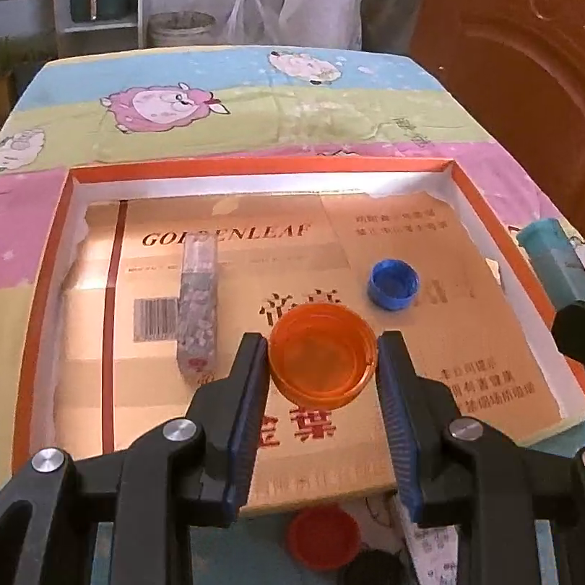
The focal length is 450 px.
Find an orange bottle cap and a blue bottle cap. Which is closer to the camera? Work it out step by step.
Orange bottle cap: pixel (322, 349), depth ≈ 12.0 cm
Blue bottle cap: pixel (394, 281), depth ≈ 26.9 cm
Comparison: 12.0 < 26.9
Answer: orange bottle cap
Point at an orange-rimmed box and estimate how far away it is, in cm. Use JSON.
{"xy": [298, 225], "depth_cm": 30.8}
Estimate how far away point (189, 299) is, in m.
0.221
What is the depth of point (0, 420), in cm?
16.7
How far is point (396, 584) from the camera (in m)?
0.144
